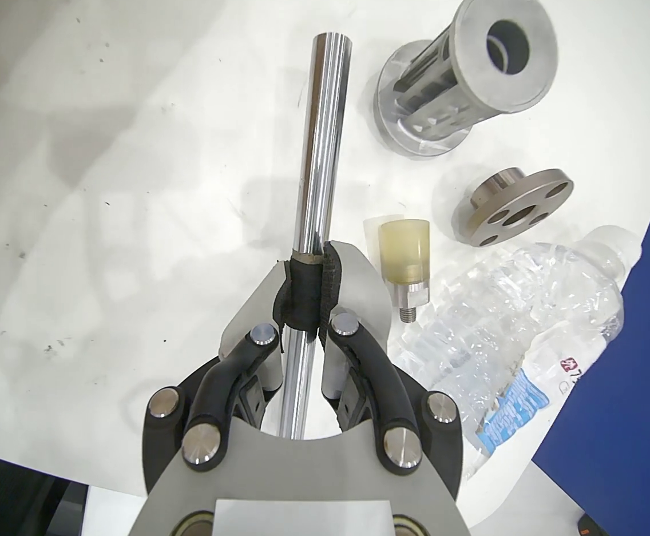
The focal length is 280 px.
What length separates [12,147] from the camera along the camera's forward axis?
0.399ft

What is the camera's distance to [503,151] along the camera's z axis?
17.0cm

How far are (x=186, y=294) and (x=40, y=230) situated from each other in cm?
8.1

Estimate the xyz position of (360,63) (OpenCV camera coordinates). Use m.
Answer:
(0.019, -0.112, 0.145)

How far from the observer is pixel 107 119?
0.420 feet

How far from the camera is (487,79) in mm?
93

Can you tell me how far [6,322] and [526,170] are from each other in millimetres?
326

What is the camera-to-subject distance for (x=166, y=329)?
6.10 inches

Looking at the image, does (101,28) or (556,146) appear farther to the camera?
(556,146)

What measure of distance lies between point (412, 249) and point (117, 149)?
0.160 metres

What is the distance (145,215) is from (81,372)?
9.9cm

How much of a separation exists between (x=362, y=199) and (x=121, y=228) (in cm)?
13.2

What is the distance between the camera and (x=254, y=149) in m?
0.144

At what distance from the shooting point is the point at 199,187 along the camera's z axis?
0.143m

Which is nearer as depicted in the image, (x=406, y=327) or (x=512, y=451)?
(x=406, y=327)

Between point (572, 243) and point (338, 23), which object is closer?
point (338, 23)

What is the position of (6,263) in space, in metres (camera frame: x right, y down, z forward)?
(-0.171, -0.002, 0.132)

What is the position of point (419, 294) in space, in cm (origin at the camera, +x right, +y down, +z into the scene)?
(4.9, 1.5, 15.1)

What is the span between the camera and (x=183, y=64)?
12.9cm

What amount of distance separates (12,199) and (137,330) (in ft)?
0.306

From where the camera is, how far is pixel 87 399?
0.154m
